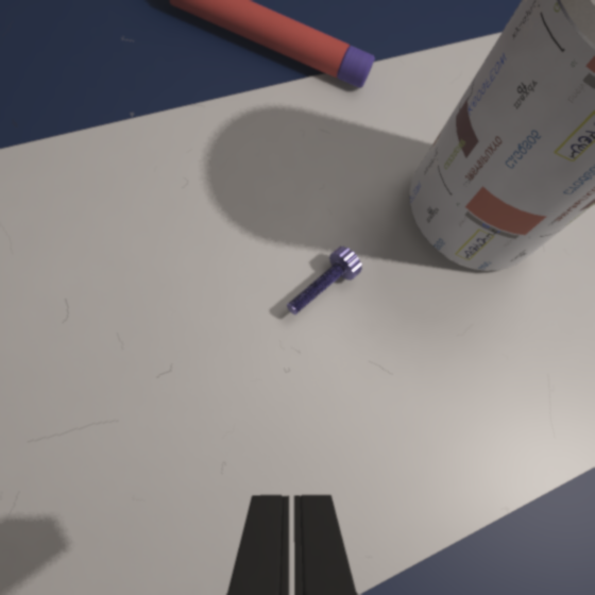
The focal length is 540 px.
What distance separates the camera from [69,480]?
0.192 m

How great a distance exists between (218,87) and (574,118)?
168 mm

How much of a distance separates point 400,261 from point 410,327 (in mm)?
31

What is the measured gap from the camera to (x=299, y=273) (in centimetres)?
23.5

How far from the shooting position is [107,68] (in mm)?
260

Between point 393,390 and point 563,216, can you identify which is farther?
point 393,390

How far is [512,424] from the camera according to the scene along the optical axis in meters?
0.226

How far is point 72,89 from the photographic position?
0.252 meters

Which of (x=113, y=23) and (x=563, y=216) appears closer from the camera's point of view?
(x=563, y=216)

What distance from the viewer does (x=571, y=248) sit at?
0.263 m

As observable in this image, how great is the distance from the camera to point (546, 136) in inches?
6.64

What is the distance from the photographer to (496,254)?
9.07 inches

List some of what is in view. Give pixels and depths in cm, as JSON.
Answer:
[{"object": "bolt", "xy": [338, 269], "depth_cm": 22.8}, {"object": "marker", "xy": [285, 36], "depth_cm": 26.5}, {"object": "can", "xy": [515, 142], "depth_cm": 17.8}]

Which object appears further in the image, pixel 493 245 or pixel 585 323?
pixel 585 323

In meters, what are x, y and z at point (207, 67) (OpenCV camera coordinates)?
(-0.044, -0.114, 0.269)

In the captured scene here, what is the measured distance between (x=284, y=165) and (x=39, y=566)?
7.32 inches

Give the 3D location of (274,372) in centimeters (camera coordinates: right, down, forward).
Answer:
(-0.9, 3.0, 21.8)

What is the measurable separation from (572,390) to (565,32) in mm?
150
